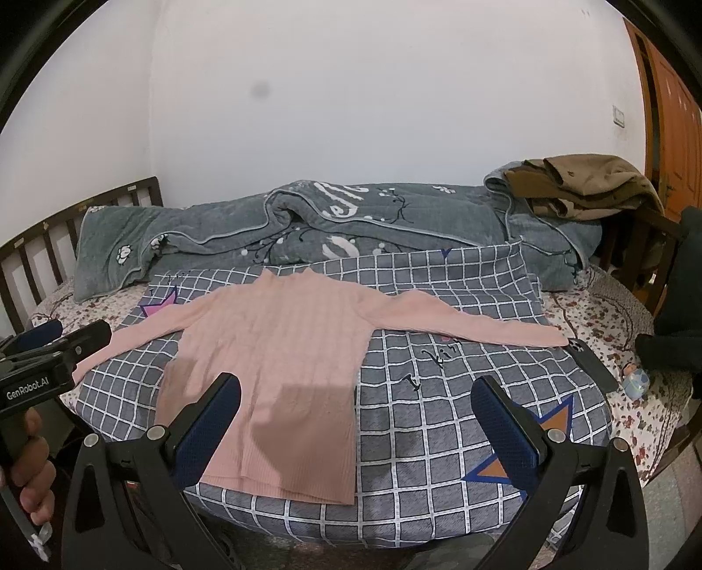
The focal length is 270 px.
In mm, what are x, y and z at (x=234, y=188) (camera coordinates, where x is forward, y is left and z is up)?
(1040, 536, 485)

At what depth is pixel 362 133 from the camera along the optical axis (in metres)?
0.879

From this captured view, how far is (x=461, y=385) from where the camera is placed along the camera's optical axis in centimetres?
34.4

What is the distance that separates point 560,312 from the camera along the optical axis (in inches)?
19.86

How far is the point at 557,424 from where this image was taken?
266 millimetres

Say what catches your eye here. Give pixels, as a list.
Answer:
- dark phone [592,364]

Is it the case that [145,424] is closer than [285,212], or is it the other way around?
[145,424]

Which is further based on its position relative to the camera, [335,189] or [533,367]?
[335,189]

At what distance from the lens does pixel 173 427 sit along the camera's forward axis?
0.211 ft

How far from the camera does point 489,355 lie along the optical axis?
39.5cm

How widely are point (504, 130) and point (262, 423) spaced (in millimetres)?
1181

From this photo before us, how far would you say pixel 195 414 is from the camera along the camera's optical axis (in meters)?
0.073

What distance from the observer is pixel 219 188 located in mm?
1044

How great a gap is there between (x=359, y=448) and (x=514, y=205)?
2.251 feet

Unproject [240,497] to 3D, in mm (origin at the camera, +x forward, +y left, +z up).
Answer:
(243, 143, -245)

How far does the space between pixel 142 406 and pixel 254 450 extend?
9.19 inches

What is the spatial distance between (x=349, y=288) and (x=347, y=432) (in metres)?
0.355

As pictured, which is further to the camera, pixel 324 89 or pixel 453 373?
pixel 324 89
